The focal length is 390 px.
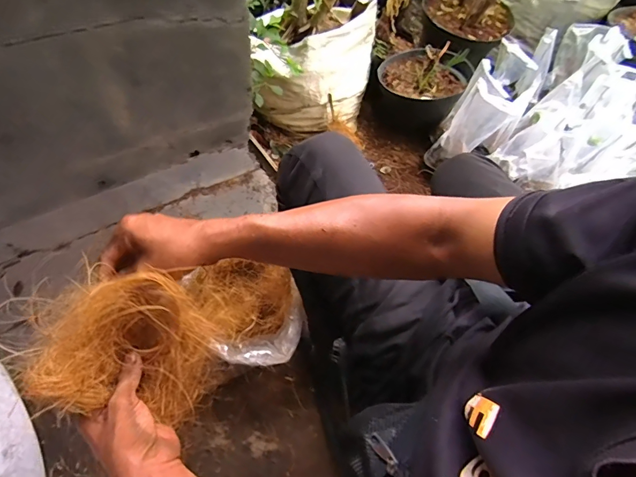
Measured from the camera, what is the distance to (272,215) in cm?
36.7

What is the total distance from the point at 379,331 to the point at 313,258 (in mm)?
173

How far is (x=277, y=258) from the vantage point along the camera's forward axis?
377 millimetres

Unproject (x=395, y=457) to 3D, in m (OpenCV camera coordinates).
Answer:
(0.071, 0.205, 0.369)

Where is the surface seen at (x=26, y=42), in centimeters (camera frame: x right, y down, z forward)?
(-42.3, -28.5, 53.2)

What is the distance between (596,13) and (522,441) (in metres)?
1.513

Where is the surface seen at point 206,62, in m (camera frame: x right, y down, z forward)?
(-0.213, -0.332, 0.719)

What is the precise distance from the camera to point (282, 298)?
2.106ft

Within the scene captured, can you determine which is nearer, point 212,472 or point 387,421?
point 387,421

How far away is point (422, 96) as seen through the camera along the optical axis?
1.031m

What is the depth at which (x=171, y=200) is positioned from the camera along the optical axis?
85.7 centimetres

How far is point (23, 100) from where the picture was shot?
59.6 cm

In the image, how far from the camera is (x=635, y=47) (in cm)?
106.9

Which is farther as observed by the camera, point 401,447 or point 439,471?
point 401,447

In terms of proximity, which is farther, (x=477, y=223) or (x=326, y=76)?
(x=326, y=76)

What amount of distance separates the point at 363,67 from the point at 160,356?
3.049ft

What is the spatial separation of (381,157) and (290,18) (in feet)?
1.362

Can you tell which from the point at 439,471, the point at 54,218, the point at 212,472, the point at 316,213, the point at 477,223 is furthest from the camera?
the point at 54,218

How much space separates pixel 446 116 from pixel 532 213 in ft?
2.879

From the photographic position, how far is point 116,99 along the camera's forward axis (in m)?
0.667

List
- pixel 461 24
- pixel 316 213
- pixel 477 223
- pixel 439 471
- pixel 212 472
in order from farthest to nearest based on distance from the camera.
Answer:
pixel 461 24 → pixel 212 472 → pixel 316 213 → pixel 477 223 → pixel 439 471

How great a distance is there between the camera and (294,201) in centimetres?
54.3

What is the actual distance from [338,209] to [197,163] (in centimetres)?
60.3
